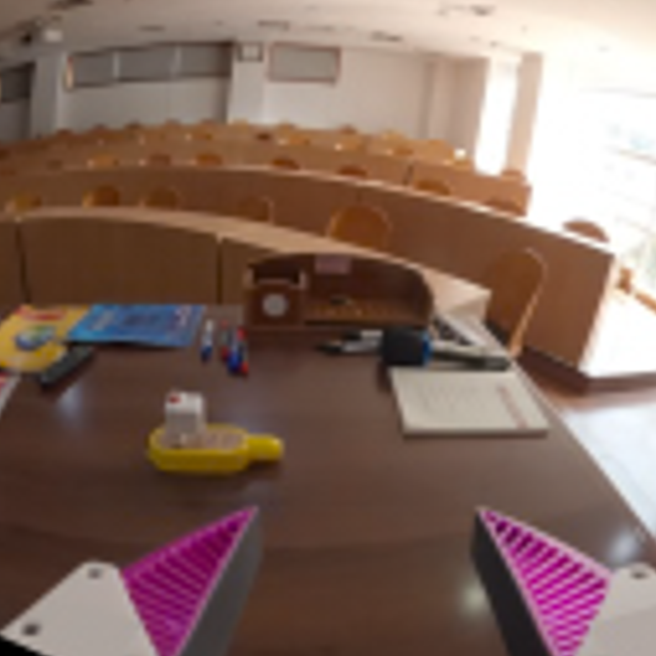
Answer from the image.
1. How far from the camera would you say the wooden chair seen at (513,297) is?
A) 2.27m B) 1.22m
A) 2.27m
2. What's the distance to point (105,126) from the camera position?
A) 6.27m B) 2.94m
A) 6.27m
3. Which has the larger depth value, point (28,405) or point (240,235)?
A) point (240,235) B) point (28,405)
A) point (240,235)
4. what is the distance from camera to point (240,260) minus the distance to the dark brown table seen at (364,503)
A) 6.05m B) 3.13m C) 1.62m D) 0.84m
C) 1.62m
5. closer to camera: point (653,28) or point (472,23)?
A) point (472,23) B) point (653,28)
B) point (653,28)
